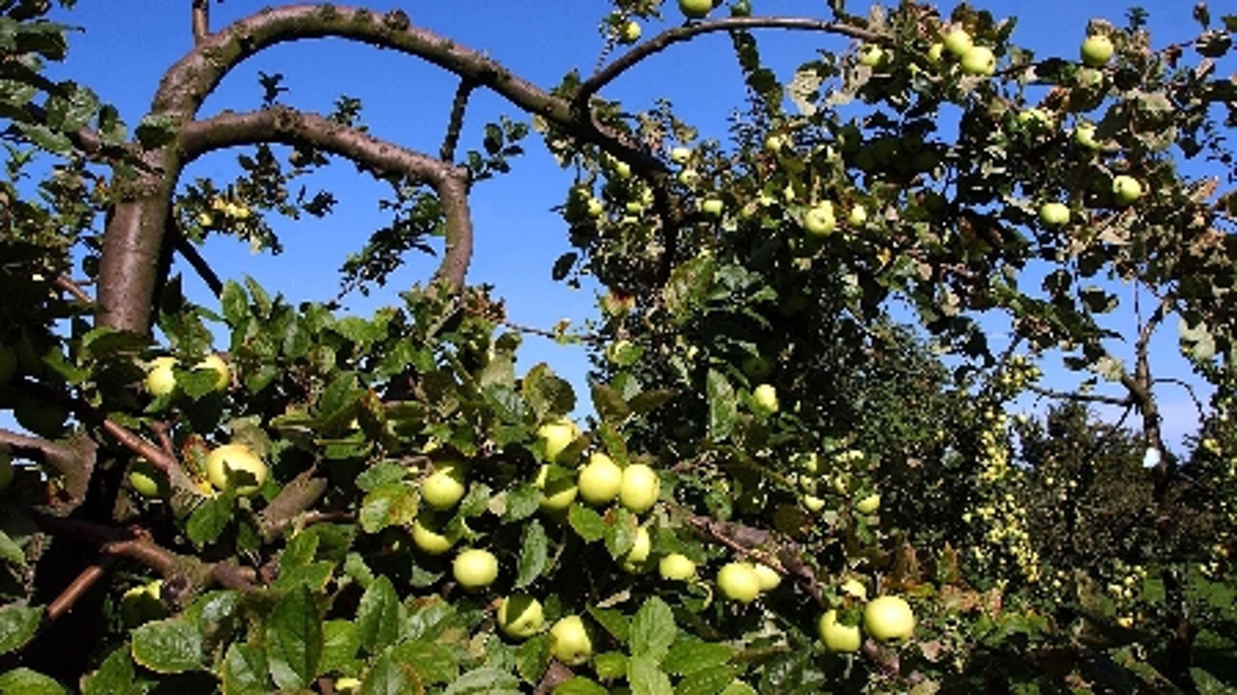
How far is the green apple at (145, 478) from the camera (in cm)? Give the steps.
Edges: (130, 467), (164, 495)
Actual span ≈ 6.7 cm
Apparent span = √((164 − 130)² + (495 − 467)²) = 44 px
Focal length ≈ 1070 px
Depth = focal length × actual span / apparent span = 1070 × 6.7 / 44 = 162.9 cm
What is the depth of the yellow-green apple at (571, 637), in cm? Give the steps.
Edges: (571, 614), (571, 665)
Actual span ≈ 7.3 cm
Apparent span = 665 − 614 = 51 px
Depth = focal length × actual span / apparent span = 1070 × 7.3 / 51 = 153.2 cm
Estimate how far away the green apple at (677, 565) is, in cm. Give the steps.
Edges: (658, 567), (696, 567)
Actual span ≈ 6.0 cm
Apparent span = 696 − 658 = 38 px
Depth = focal length × actual span / apparent span = 1070 × 6.0 / 38 = 168.9 cm
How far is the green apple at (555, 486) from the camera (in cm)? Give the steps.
Edges: (551, 465), (551, 513)
Actual span ≈ 6.8 cm
Apparent span = 513 − 465 = 48 px
Depth = focal length × actual span / apparent span = 1070 × 6.8 / 48 = 151.6 cm
